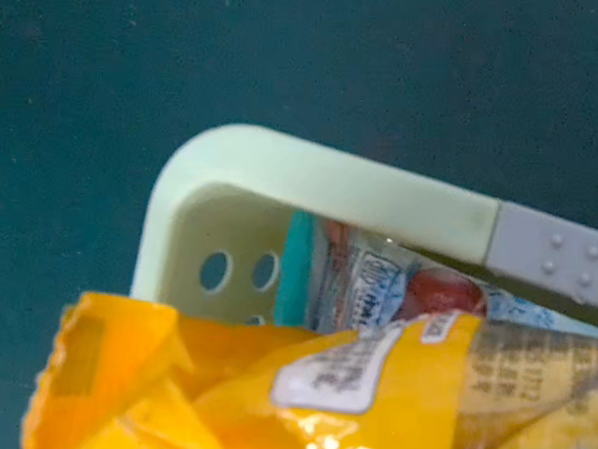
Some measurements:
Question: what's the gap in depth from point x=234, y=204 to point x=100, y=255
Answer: I'd say 12.7 cm.

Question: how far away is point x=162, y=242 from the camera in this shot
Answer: The depth is 13.7 cm.

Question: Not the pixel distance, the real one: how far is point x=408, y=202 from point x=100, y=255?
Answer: About 17.4 cm.

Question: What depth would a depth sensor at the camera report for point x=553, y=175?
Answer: Around 17.7 cm.

